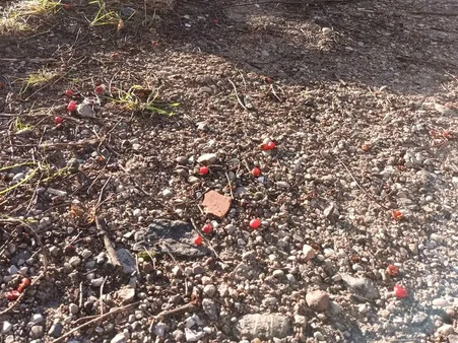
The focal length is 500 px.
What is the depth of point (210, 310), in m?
0.482
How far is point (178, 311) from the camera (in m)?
0.478
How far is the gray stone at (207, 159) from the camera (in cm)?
66.5
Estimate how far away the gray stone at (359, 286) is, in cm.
50.4
